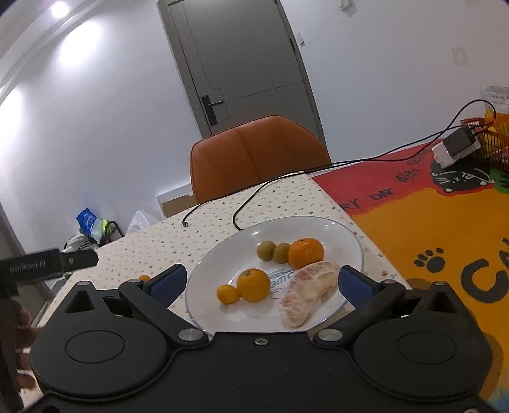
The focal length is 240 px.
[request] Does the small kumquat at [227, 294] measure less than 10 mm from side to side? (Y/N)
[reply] N.
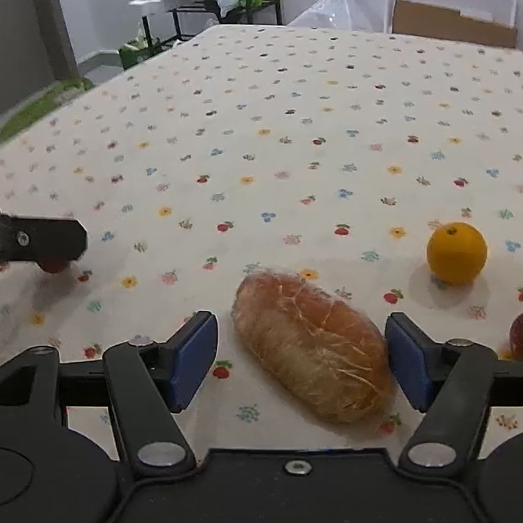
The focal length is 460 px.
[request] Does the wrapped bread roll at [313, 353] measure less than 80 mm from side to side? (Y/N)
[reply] Y.
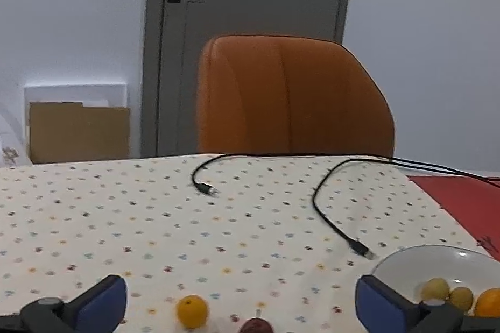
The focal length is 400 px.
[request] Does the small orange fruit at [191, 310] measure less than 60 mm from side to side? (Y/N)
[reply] Y.
